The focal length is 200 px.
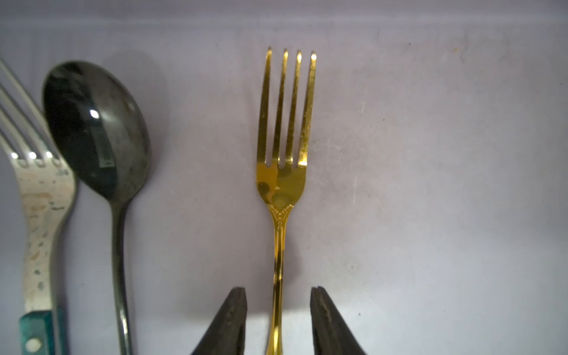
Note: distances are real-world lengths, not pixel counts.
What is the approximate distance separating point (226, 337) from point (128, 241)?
6.8 centimetres

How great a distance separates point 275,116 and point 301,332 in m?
0.109

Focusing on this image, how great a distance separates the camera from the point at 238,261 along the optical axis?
0.103 meters

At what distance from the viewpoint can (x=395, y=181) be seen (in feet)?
0.362

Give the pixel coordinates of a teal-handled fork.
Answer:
[43,200]

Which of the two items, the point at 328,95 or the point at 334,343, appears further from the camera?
the point at 328,95

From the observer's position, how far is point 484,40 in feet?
0.374

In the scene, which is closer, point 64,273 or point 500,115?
point 64,273

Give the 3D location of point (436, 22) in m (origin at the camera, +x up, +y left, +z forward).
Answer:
(0.083, -0.086, 0.109)

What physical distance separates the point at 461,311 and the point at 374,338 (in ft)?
0.183

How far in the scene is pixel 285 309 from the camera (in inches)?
4.17

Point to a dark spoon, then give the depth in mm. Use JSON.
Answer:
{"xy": [95, 129], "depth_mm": 78}

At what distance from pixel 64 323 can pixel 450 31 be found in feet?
0.806

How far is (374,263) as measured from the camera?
4.35 inches

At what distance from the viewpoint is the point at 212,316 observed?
0.335 ft

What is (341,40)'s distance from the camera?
0.105 metres

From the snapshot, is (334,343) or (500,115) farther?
(500,115)

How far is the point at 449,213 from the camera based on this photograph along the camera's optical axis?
11.4 centimetres

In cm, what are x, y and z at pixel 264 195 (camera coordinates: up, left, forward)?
(-0.6, 0.9, 10.2)
